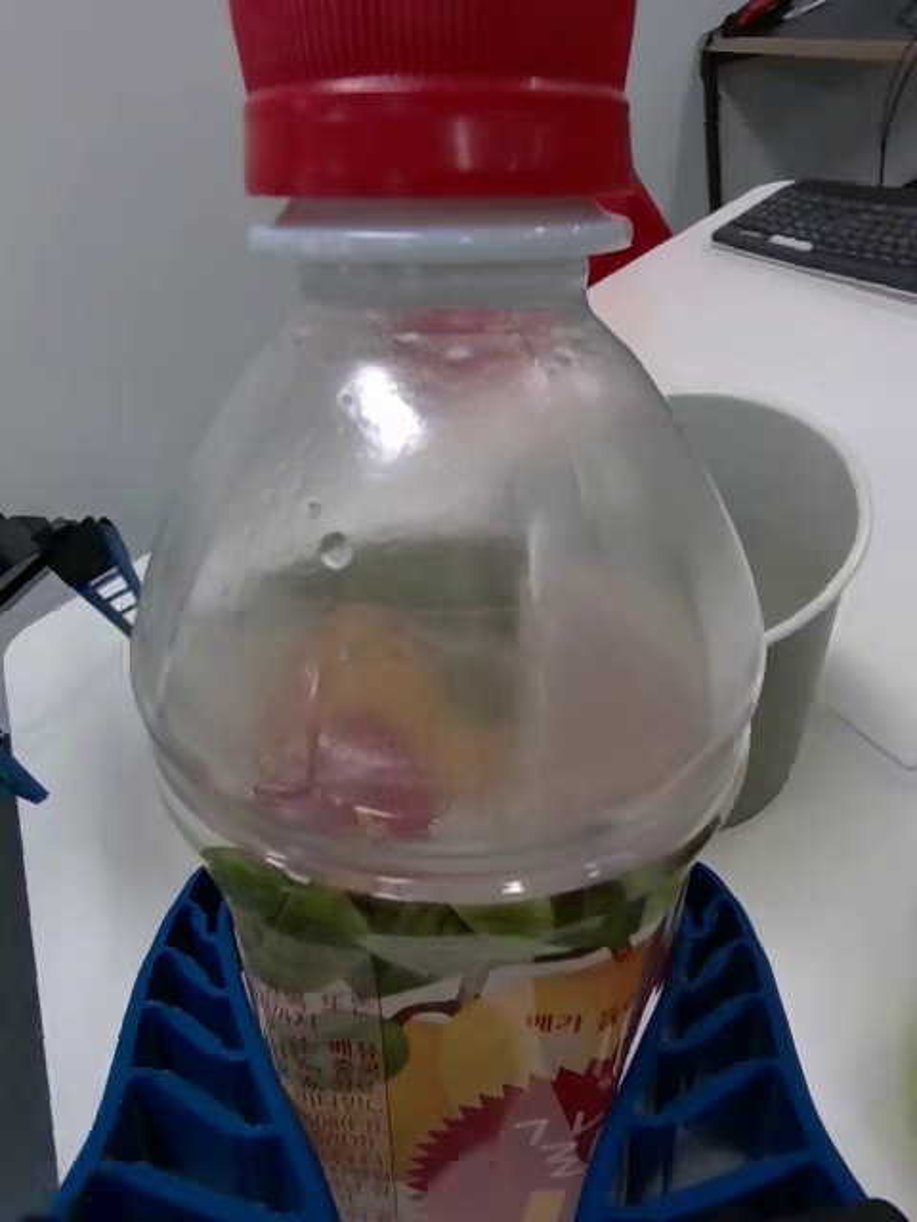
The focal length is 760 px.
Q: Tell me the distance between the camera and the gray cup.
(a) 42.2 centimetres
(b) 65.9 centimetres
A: a
